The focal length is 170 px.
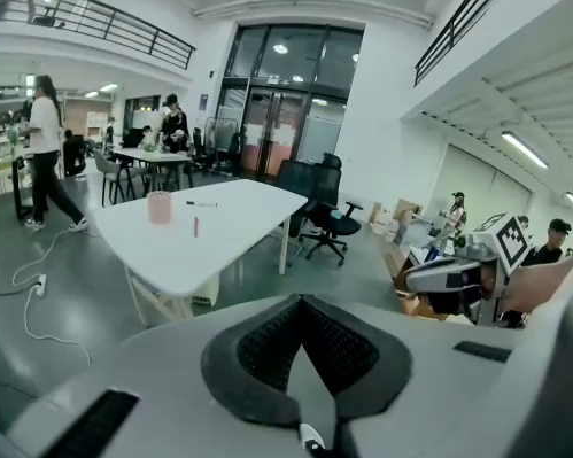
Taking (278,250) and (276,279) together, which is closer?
(276,279)

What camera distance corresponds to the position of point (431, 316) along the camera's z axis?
43.66 inches

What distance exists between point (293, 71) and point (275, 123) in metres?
1.462

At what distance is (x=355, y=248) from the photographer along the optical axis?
8.056 ft

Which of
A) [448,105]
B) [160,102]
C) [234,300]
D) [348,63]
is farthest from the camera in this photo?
[160,102]

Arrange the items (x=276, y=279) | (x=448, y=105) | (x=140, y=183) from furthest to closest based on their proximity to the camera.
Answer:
(x=140, y=183) > (x=448, y=105) > (x=276, y=279)

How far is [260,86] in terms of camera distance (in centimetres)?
366.7

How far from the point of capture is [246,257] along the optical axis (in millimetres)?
1748

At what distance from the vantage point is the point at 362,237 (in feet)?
9.599

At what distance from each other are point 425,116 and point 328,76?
2462 mm

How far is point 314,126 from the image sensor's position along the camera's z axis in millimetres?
3765

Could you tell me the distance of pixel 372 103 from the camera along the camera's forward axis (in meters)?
2.898

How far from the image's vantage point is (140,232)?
497 millimetres

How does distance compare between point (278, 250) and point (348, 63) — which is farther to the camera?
point (348, 63)

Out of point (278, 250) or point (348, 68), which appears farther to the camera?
point (348, 68)

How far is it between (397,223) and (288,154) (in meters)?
3.088

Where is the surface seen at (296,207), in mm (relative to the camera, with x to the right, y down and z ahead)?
(66, -140, 1108)

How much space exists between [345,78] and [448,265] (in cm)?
477.5

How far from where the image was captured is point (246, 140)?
14.005 feet

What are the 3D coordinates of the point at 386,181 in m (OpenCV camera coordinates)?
(2.189, -1.008, 3.353)

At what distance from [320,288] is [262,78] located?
493.7 cm

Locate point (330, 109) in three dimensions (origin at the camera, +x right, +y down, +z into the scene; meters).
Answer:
(1.025, -2.875, 3.519)

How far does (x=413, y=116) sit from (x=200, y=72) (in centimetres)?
565.6
